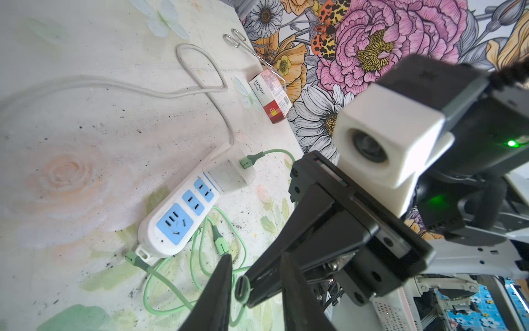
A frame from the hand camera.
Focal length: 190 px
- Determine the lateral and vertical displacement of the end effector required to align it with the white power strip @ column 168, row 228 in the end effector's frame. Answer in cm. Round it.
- Left 10 cm; down 7 cm.
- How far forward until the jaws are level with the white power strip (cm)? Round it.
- Roughly 10 cm.
